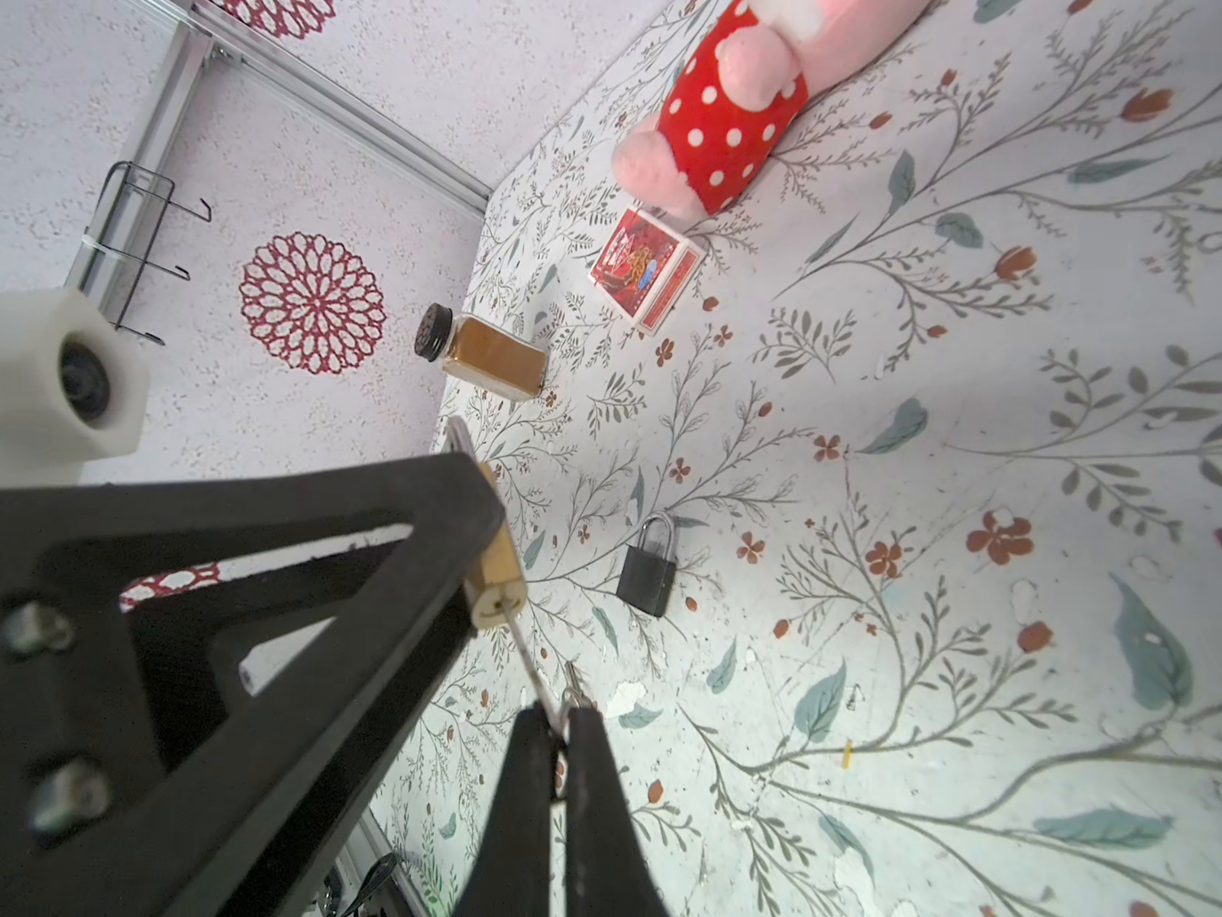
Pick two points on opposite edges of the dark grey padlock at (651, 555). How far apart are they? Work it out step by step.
Real size: about 5.1 cm
Opposite edges: (638, 608), (663, 512)
Size in pixels = sqrt((663 - 638)^2 + (608 - 512)^2) = 99 px
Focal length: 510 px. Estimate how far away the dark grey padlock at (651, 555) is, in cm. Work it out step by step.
Distance = focal length * real size / size in pixels = 510 * 5.1 / 99 = 26.3 cm
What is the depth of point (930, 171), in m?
0.221
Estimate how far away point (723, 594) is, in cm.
24.7
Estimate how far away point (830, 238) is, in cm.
25.2
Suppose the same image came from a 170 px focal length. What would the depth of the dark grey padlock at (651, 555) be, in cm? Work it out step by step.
Distance = focal length * real size / size in pixels = 170 * 5.1 / 99 = 8.8 cm
